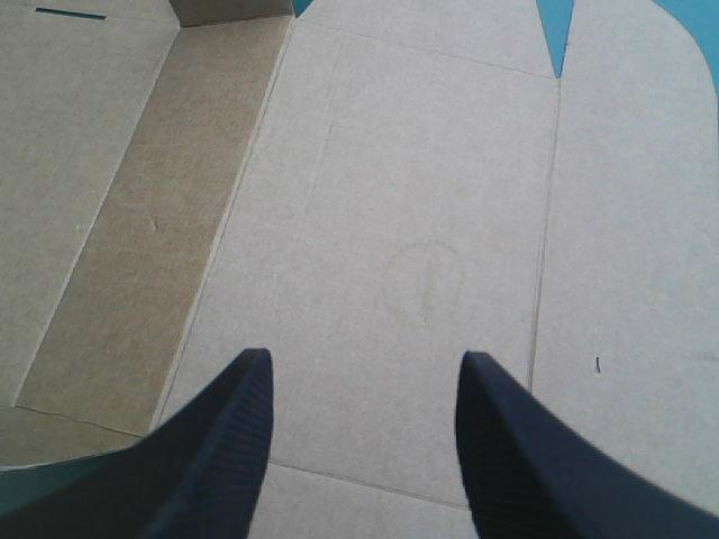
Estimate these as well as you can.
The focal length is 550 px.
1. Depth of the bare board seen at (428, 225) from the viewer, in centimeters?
33.5 centimeters
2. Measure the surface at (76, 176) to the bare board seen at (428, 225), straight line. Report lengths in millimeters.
227 millimeters
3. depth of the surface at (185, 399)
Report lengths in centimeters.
29.6 centimeters
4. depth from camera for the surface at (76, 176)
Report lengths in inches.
14.2 inches
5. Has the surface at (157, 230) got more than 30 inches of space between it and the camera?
no
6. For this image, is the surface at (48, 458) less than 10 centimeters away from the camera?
no
